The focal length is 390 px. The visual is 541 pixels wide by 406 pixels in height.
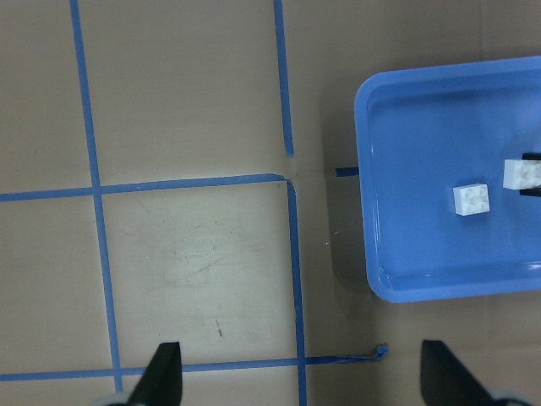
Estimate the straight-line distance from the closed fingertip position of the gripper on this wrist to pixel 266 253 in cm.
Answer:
33.5

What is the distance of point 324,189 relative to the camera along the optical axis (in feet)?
1.592

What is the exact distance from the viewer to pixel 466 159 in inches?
18.79

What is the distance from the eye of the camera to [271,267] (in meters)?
0.497

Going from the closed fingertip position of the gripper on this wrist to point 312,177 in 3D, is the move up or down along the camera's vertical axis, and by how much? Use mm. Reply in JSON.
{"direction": "up", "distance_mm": 91}

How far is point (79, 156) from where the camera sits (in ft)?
1.587

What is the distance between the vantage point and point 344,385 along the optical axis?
513 millimetres

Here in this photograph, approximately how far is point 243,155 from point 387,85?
0.185 metres

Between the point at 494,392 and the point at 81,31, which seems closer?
the point at 81,31

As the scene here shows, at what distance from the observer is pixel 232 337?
50.7 centimetres

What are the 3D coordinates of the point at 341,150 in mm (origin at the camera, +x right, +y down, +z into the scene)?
(84, -67, 480)

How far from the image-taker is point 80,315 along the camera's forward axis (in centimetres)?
50.6

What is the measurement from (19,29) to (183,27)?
19.8 centimetres

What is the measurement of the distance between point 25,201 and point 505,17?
62.5cm

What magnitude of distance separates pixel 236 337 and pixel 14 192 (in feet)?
1.095

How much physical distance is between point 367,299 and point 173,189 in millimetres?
282

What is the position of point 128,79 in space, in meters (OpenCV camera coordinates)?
(-0.173, -0.150, 0.473)

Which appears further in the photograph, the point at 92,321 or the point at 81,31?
the point at 92,321

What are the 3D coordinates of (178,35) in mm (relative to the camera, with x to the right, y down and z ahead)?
(-112, -202, 467)

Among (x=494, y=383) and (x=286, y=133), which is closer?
(x=286, y=133)

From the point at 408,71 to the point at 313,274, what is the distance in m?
0.264

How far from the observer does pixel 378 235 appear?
1.600ft

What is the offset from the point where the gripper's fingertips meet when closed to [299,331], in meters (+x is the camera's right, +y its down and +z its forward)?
(0.022, 0.106, 0.346)

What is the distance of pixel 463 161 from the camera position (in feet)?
1.567

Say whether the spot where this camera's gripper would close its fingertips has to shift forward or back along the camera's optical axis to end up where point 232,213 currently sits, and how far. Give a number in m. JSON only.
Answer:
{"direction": "forward", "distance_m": 0.330}
